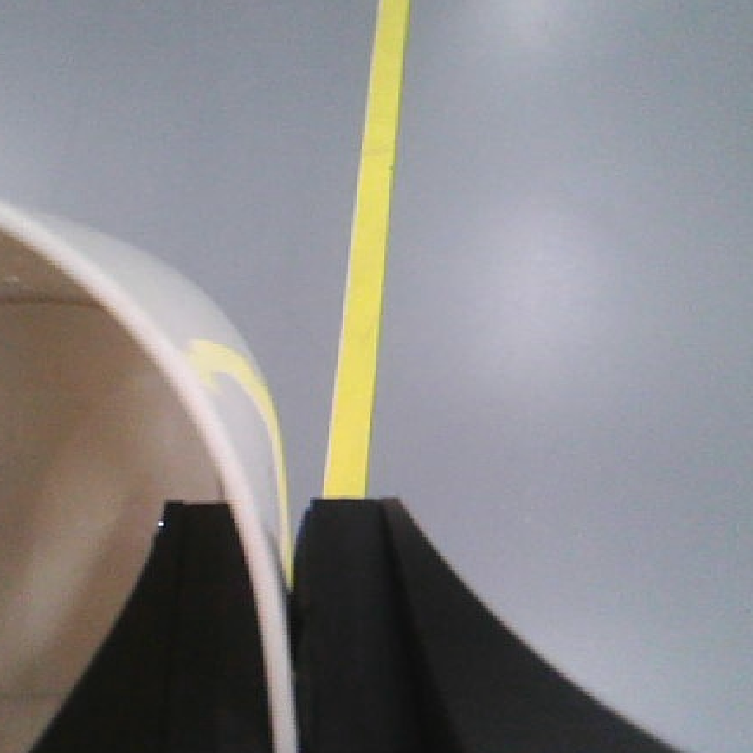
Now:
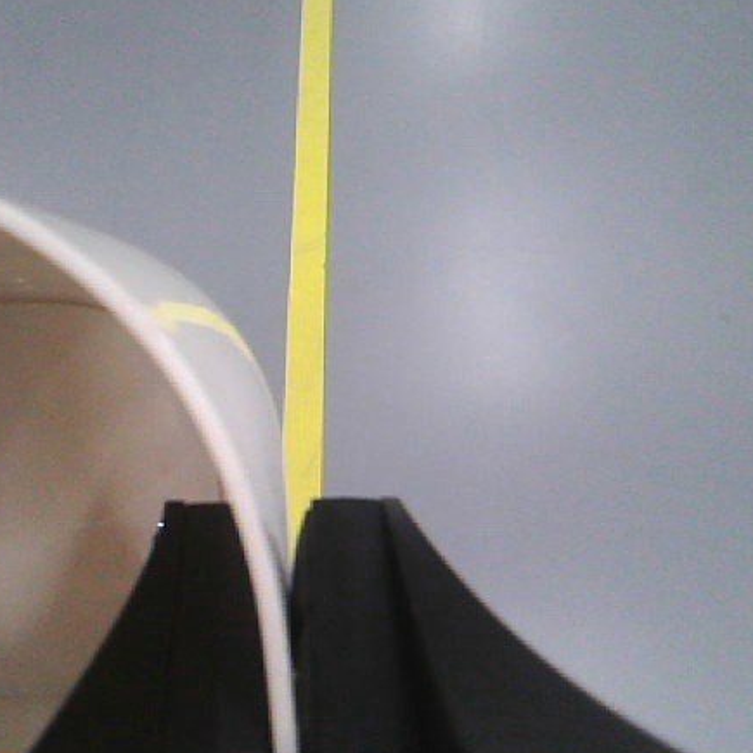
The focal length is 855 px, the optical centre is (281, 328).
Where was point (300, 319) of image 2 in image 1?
[355, 317]
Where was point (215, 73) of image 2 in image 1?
[286, 69]
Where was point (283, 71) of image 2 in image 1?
[354, 71]
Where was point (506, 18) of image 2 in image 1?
[583, 31]
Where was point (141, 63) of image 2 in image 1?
[214, 55]
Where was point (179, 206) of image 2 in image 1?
[242, 198]
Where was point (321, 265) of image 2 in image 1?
[379, 266]
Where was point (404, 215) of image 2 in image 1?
[466, 221]
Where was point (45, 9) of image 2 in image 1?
out of view
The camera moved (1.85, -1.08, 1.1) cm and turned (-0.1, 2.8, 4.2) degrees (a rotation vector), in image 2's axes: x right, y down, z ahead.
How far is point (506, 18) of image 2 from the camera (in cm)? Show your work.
Match in image 1: (583, 31)
Lens distortion: small
Without the rotation = (583, 31) rotated by (0.1, -2.8, -4.2) degrees = (515, 14)
Disparity in x = 515 - 506 = 9 px, too small to triangulate
Estimated depth ≈ 160.4 cm
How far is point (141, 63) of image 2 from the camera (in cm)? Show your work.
Match in image 1: (214, 55)
Lens distortion: small
Without the rotation = (214, 55) rotated by (0.1, -2.8, -4.2) degrees = (152, 59)
Disparity in x = 152 - 141 = 11 px
Pixels from centre = 152 - 281 = -129 px
Depth = (focal length · move right - pixels from centre · move ahead) / disparity = (855 · 1.85 - (-129) · 1.1) / 11 = (1581.75 - (-141.9)) / 11 = 1723.65 / 11 = 156.7 cm
